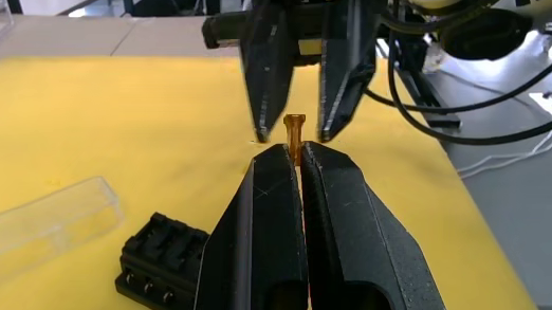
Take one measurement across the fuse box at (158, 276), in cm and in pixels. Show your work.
Actual size ≈ 4.8 cm
Edge pixels: (151, 308), (171, 220)
Apparent size = sqrt((171 - 151)^2 + (308 - 220)^2) = 90 px
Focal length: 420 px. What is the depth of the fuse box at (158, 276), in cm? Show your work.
Distance from the camera = focal length * actual size / apparent size = 420 * 4.8 / 90 = 22.4 cm
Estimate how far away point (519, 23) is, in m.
0.309
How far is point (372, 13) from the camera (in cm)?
14.8
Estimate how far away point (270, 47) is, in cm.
14.3
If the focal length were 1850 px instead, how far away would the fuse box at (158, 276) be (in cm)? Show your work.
Distance from the camera = focal length * actual size / apparent size = 1850 * 4.8 / 90 = 98.7 cm
